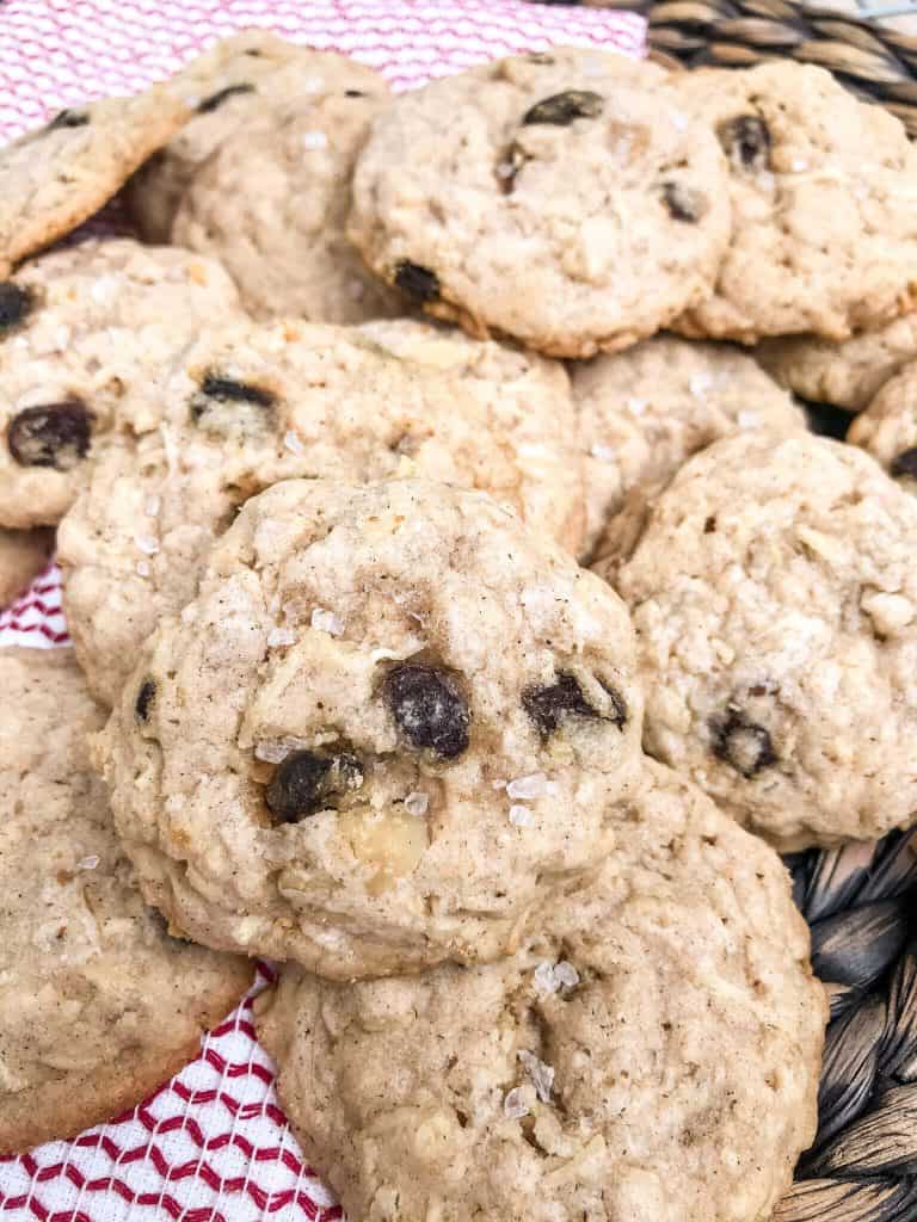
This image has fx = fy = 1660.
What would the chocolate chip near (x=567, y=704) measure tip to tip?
13 millimeters

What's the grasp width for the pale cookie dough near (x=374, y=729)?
66 millimeters

